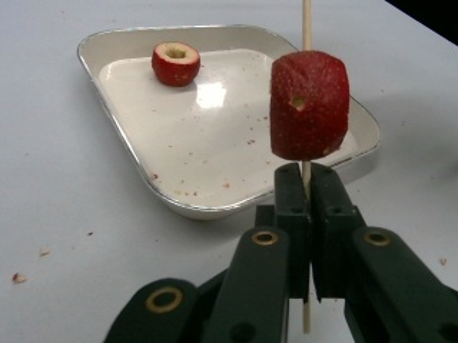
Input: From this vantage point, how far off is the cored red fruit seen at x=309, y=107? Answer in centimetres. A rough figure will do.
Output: That's 7 cm.
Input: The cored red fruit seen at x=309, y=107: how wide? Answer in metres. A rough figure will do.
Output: It's about 0.02 m across.
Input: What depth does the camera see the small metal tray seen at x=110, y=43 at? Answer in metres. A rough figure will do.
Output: I'd estimate 0.19 m.
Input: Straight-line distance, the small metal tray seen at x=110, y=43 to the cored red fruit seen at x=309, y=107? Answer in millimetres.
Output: About 176 mm apart.
